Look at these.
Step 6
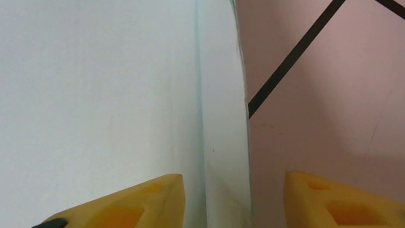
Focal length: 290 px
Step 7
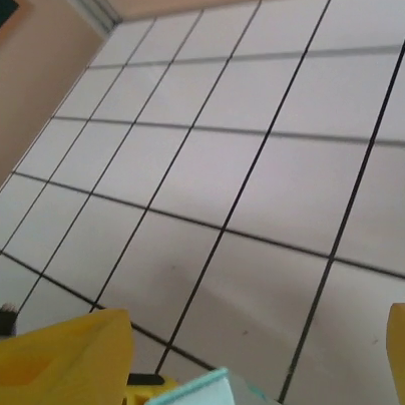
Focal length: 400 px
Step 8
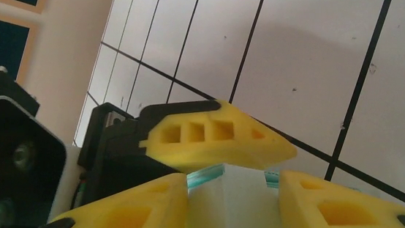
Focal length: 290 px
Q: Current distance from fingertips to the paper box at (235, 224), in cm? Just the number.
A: 1.6
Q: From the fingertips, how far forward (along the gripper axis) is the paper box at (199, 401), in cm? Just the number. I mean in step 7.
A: 3.5
